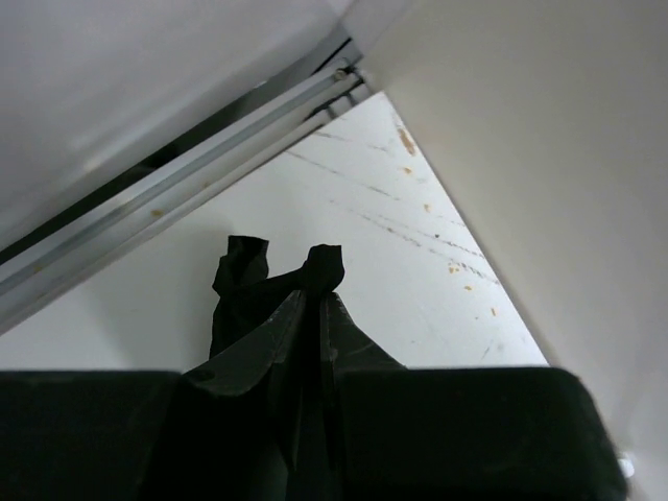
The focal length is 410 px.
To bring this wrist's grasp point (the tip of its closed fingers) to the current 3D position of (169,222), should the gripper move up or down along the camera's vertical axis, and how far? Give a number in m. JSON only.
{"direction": "up", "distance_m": 0.043}

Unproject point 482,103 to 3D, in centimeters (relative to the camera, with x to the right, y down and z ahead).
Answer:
(12.3, -12.9, 34.3)

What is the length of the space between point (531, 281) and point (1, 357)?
1.516ft

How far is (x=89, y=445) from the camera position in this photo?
0.098 feet

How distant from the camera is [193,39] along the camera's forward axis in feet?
1.013

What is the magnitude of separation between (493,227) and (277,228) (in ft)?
0.738

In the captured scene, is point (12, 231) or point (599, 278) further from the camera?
point (599, 278)

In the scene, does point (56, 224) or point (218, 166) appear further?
point (218, 166)

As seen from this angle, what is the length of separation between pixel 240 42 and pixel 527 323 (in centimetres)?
42.0

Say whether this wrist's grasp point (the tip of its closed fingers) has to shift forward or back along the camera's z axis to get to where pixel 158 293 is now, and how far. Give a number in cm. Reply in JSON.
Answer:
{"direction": "forward", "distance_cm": 16.2}

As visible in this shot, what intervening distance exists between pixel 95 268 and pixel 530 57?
13.95 inches

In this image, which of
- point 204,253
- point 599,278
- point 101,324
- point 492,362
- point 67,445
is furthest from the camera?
point 492,362

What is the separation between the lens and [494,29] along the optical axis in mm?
297

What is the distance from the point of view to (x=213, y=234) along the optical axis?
0.333m

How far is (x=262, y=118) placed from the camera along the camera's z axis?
0.408 meters

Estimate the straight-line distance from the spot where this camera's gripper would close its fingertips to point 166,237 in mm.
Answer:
213

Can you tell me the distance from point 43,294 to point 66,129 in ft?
0.423

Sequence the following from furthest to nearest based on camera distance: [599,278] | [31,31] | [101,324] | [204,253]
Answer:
[599,278], [204,253], [101,324], [31,31]

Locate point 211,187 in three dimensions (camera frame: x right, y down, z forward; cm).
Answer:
(-10.8, -6.0, 35.2)

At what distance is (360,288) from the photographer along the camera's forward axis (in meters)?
0.386

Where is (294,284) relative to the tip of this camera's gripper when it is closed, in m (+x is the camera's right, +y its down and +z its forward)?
(-0.011, -0.005, 0.013)

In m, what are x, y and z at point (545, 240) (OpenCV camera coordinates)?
(0.198, -0.015, 0.385)

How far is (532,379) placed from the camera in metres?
0.034

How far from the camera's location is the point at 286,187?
36.3 centimetres

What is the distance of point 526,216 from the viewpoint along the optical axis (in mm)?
384

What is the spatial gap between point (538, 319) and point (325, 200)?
0.284m
